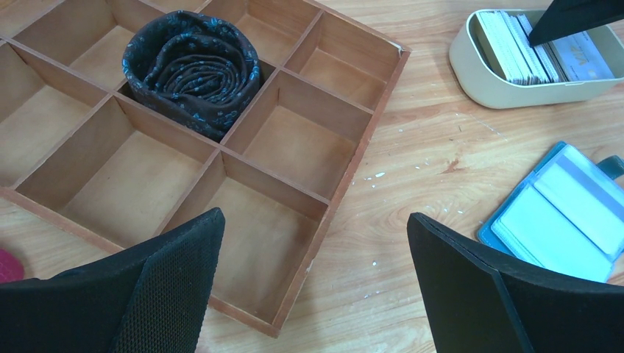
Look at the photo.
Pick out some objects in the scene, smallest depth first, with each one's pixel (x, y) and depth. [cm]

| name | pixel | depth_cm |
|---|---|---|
| wooden compartment tray | [110, 171] | 23.9 |
| rolled dark blue fabric | [199, 71] | 24.6 |
| beige plastic container | [480, 82] | 30.9 |

